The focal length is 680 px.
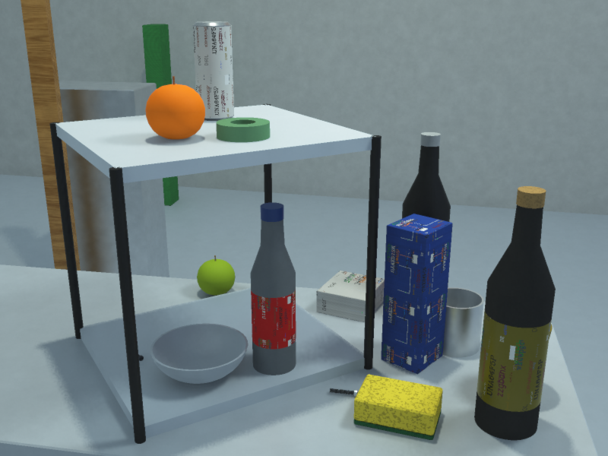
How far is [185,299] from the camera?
3.915ft

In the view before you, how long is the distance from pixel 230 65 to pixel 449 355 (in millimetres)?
525

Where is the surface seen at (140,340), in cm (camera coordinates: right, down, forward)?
(-24.3, 16.8, 101.7)

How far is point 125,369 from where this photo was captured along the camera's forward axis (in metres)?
0.939

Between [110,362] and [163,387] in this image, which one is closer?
[163,387]

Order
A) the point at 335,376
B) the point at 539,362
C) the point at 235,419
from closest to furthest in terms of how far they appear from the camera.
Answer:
the point at 539,362 < the point at 235,419 < the point at 335,376

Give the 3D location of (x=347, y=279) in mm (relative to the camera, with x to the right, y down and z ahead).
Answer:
(75, 89, 1179)

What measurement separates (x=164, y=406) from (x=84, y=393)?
13.3cm

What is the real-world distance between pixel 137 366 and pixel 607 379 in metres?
1.993

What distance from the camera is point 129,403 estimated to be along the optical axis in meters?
0.861

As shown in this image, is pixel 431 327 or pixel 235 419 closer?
pixel 235 419

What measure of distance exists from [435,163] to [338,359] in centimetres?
33.7

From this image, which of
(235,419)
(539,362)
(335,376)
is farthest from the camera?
(335,376)

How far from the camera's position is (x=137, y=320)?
1.081 metres

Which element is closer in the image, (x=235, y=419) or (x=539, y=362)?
(x=539, y=362)

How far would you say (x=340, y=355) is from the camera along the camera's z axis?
977 mm

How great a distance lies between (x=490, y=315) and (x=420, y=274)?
0.141m

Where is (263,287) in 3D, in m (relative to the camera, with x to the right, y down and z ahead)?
(-0.053, 0.077, 0.886)

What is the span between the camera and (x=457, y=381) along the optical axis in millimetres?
944

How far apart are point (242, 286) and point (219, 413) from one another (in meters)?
0.400

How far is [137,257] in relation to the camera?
2780 millimetres

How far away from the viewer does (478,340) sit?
101.2cm

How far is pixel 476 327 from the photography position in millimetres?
998
